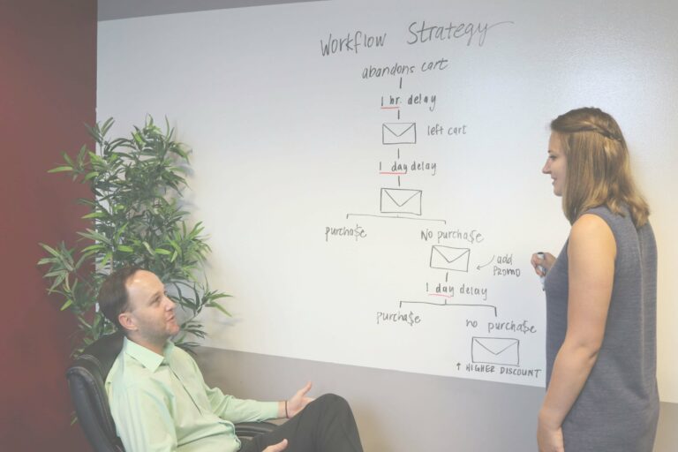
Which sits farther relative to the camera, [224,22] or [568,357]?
[224,22]

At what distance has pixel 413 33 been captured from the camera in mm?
2223

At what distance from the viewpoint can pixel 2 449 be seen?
7.48 feet

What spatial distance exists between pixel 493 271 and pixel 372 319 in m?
0.55

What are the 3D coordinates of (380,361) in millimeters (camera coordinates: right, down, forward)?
(176, 580, 2324)

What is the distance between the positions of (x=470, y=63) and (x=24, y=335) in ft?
7.27

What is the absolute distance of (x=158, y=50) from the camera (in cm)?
265

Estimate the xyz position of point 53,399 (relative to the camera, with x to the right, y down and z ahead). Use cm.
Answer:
(-133, 81, 253)

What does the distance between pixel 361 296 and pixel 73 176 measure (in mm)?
1446

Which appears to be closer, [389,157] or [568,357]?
[568,357]

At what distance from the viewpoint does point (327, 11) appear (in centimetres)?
236

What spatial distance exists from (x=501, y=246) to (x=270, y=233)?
40.1 inches

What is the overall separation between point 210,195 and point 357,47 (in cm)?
96

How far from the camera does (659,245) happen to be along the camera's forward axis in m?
1.96

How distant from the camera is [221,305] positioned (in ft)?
8.38

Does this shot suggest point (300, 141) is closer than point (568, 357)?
No

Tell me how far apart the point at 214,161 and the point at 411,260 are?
1.05 meters

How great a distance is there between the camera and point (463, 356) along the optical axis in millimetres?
2205

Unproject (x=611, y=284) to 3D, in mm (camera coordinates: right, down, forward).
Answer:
(628, 135, 1252)

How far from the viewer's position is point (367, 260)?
2324 millimetres

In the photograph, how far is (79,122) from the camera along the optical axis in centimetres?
267

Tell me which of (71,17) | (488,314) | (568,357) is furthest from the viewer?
(71,17)

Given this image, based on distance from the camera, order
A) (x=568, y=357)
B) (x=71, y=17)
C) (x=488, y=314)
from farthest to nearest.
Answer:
(x=71, y=17) → (x=488, y=314) → (x=568, y=357)
